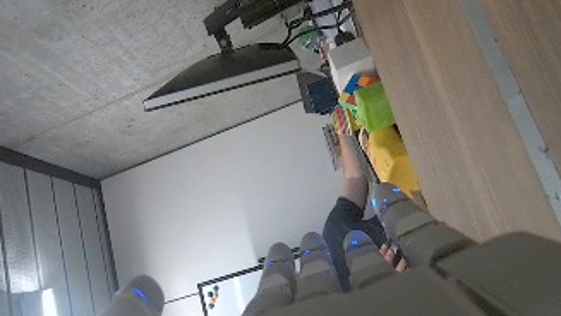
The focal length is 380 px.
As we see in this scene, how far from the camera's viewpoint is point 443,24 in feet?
1.005

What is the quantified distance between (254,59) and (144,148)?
1560mm

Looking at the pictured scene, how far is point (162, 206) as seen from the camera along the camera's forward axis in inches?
91.79

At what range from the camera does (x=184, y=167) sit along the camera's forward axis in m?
2.379

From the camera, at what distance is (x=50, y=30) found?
4.006 ft

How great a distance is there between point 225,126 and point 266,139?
0.270 metres

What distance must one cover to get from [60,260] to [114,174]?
2.367 ft

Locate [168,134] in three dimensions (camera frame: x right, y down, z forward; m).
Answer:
(-0.673, -0.124, 2.214)

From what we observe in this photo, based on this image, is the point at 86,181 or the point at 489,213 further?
the point at 86,181

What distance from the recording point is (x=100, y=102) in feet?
5.508

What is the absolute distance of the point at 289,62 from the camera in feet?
2.793

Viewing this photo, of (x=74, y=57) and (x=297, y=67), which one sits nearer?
(x=297, y=67)

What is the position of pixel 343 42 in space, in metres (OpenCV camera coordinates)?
(0.119, -0.209, 0.818)

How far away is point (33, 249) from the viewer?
5.487ft

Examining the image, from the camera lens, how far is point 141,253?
227.3cm

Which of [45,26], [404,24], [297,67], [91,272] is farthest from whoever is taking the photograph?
[91,272]

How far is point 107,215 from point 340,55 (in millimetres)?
2122

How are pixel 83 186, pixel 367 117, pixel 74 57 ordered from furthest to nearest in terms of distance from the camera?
pixel 83 186 > pixel 74 57 > pixel 367 117

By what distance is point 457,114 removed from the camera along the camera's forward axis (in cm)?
32.8

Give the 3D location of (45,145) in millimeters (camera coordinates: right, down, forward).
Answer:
(-1229, -65, 1838)

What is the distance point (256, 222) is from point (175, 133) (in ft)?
2.246

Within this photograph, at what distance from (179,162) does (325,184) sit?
923 millimetres
